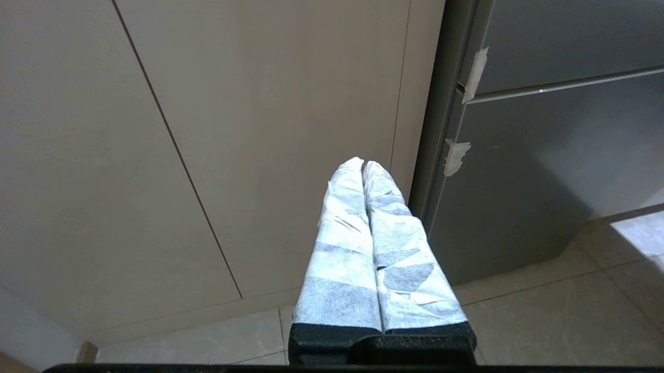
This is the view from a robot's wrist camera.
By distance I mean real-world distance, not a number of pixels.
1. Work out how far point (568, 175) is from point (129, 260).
115.1 centimeters
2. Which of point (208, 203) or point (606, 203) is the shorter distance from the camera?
Point (208, 203)
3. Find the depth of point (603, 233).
137.1 centimeters
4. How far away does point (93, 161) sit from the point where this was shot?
61.3 centimeters
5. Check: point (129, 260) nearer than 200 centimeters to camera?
Yep
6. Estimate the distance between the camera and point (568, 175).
89.7 centimeters
